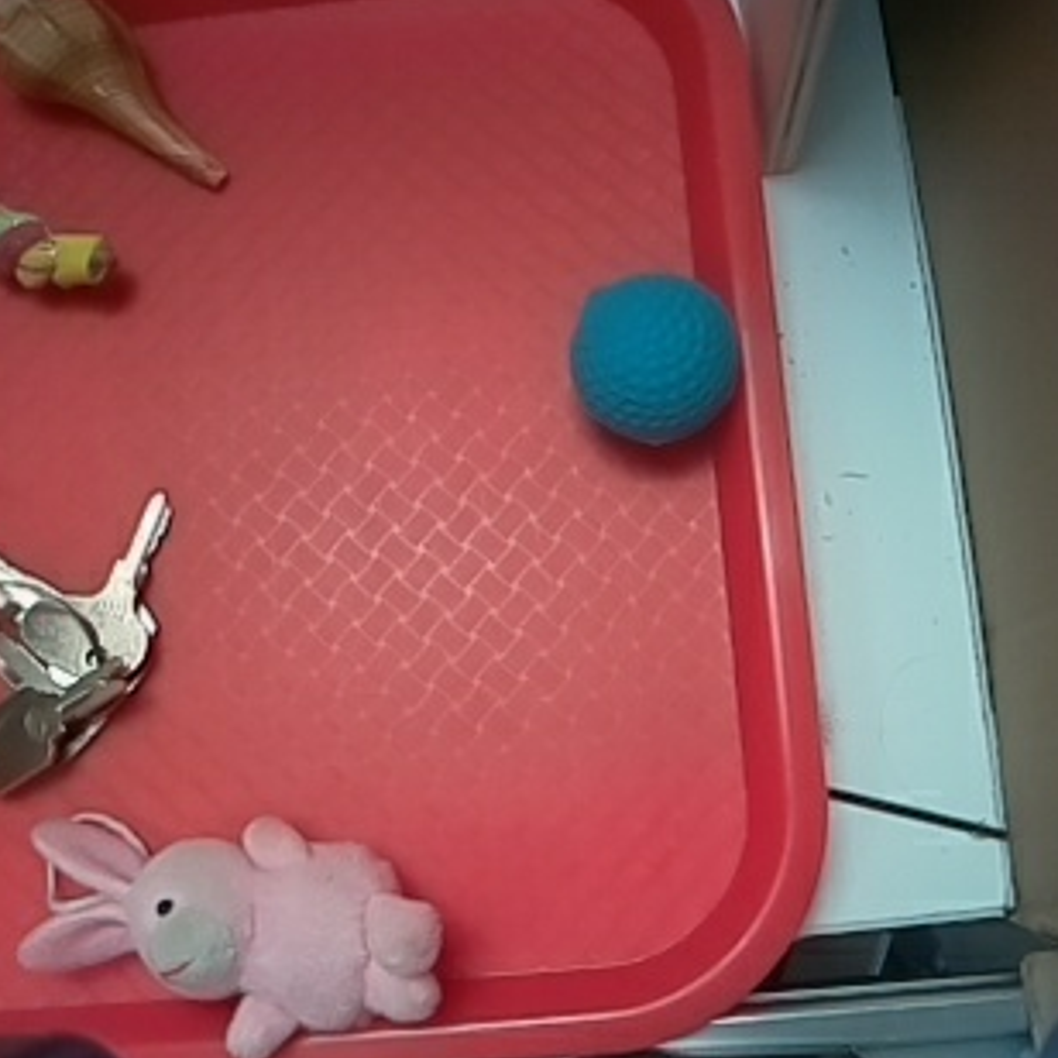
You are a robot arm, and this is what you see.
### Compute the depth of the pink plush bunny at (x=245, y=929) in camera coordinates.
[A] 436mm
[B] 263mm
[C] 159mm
[B]

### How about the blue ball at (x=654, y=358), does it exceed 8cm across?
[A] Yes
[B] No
[B]

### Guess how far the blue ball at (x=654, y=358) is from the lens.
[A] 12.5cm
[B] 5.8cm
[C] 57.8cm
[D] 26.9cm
[D]

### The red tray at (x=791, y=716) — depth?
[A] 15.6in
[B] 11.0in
[B]

